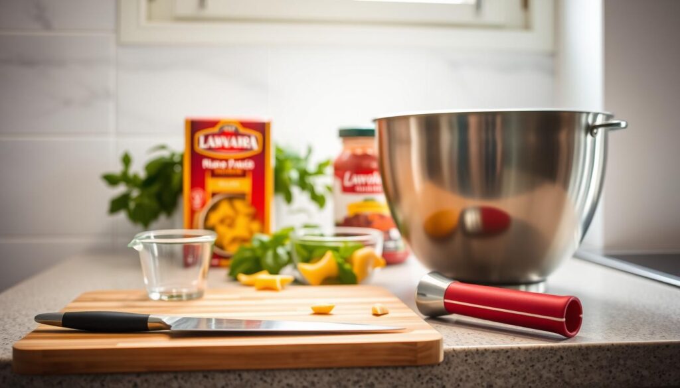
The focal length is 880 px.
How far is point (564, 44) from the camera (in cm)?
126.5
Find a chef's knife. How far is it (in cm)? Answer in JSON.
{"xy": [192, 325], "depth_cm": 72.4}
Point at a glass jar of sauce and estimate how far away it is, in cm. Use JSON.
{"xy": [364, 192], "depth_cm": 109.1}
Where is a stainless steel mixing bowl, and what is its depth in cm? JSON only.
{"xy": [493, 188], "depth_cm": 81.9}
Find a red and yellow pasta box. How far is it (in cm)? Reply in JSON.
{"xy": [228, 181], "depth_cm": 106.0}
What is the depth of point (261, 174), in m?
1.067
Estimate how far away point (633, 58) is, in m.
1.147
